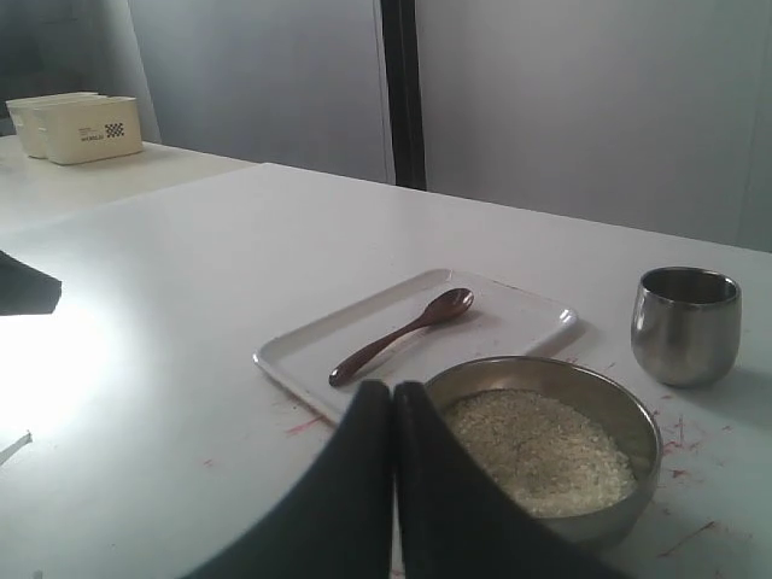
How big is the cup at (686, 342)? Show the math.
True size: about 9.9 cm
Opposite edges: (686, 267), (686, 387)
Size in pixels = 387 - 267 = 120 px
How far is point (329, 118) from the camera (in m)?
1.656
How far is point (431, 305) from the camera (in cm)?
58.5
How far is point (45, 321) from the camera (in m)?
0.659
